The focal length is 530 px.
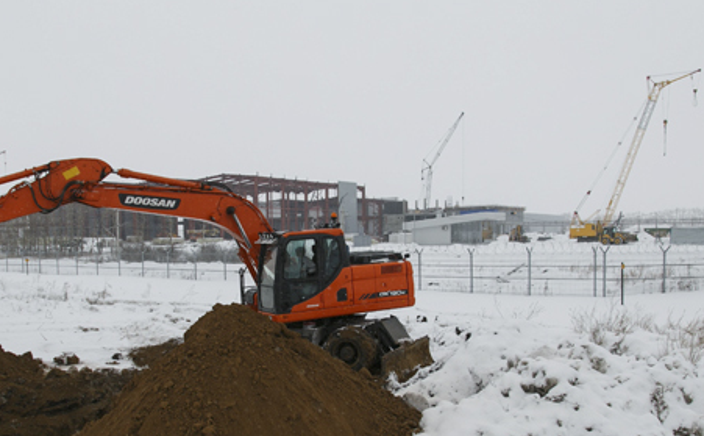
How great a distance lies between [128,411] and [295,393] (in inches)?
63.6

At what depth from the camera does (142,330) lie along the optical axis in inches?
523

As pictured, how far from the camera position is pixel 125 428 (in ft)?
14.7

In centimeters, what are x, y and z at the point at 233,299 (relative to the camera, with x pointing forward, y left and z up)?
(2058, 471, -322)

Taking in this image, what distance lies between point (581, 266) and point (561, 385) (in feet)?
83.6

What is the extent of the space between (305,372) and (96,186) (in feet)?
19.2

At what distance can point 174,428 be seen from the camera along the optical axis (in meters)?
4.35

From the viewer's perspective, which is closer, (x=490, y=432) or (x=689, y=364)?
(x=490, y=432)

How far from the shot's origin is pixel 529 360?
6.47m

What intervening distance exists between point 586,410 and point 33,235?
48.9 m

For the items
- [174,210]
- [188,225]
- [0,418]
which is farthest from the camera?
[188,225]

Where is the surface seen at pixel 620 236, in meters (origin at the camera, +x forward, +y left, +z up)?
(53.15, -25.39, -1.96)

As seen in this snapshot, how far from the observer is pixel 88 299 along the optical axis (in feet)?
60.0

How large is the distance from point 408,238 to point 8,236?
125 ft

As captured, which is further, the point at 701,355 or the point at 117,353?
the point at 117,353

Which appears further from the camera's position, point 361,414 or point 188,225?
point 188,225

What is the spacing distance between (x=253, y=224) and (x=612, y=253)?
106 feet

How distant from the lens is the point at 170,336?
1267cm

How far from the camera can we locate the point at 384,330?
390 inches

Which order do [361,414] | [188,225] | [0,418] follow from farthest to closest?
[188,225]
[0,418]
[361,414]

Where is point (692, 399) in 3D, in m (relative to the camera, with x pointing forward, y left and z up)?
(5.96, -3.67, -1.98)

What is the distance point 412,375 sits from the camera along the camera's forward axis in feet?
25.6

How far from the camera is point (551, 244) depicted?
4849 centimetres
